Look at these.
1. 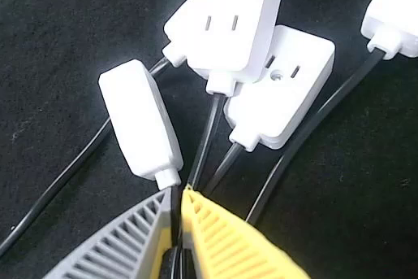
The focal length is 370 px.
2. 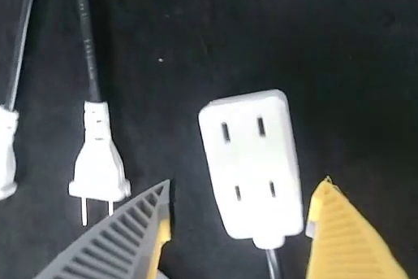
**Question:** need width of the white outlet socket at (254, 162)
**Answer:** about 3.2 cm

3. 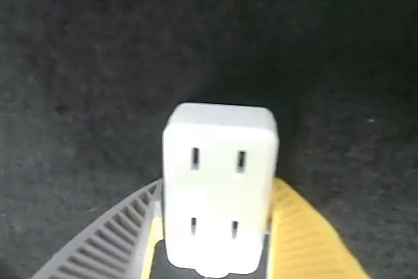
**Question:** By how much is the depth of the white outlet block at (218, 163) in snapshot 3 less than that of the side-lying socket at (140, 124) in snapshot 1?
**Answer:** 5.6 cm

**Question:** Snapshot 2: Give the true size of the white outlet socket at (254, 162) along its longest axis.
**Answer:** about 5.9 cm

